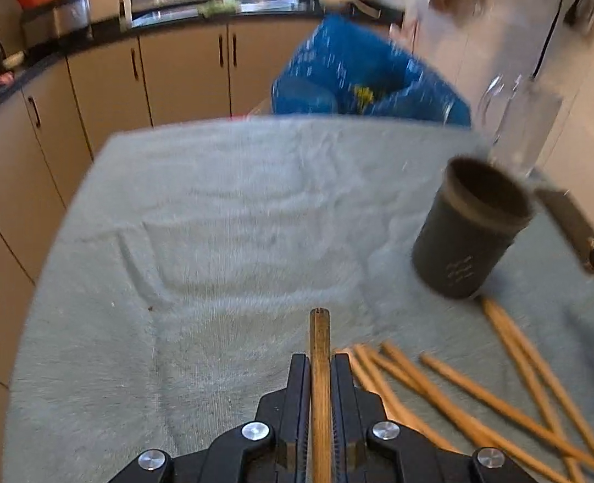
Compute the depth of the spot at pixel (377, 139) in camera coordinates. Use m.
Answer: 0.468 meters
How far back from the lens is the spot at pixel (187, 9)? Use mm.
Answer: 1271 millimeters
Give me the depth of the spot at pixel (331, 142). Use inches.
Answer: 17.9 inches
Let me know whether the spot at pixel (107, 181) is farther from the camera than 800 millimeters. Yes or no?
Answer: no
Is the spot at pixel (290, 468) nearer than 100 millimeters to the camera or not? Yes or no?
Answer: yes
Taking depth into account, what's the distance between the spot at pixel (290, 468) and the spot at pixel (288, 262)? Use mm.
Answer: 238 millimeters
